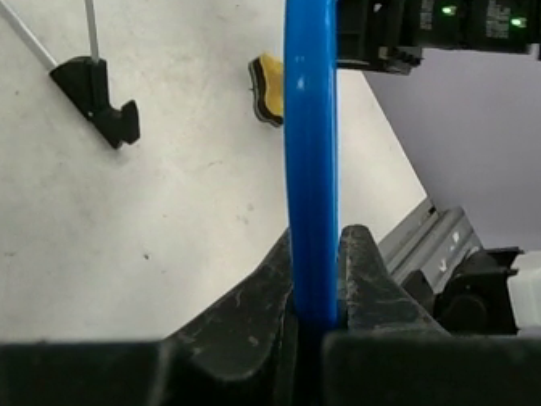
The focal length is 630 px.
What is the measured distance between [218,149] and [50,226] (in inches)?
7.16

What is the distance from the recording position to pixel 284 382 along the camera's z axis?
3.21 inches

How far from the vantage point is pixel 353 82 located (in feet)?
2.636

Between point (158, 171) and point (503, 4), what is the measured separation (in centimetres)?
30.4

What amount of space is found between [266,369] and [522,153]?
2.667ft

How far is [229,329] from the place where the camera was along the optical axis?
88mm

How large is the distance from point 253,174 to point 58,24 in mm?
205

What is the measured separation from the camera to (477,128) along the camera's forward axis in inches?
32.50

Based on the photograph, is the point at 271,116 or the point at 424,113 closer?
the point at 271,116

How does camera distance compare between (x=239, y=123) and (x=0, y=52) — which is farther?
(x=239, y=123)

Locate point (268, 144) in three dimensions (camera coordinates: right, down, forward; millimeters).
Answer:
(-1, -58, 624)

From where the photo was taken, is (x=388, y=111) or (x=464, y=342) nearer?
(x=464, y=342)

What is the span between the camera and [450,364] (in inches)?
1.32

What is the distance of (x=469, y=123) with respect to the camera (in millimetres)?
829

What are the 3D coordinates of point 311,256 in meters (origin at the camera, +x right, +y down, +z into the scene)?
(0.006, 0.007, 0.084)

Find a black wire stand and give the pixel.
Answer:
(87,91)

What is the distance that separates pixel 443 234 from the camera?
0.829m

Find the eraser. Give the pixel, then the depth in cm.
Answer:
[268, 87], 63.0 cm

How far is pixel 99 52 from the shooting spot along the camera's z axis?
1.637ft
